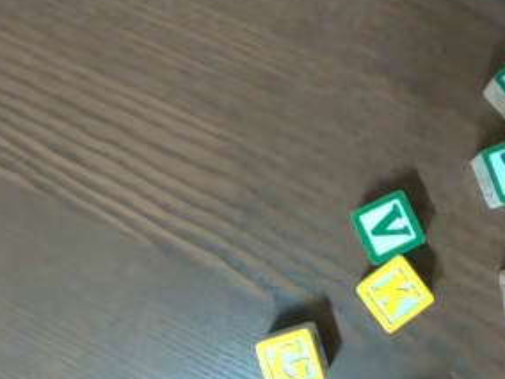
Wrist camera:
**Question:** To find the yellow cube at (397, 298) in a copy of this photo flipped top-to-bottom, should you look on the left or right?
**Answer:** Right

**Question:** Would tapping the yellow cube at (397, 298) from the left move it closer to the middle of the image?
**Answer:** No

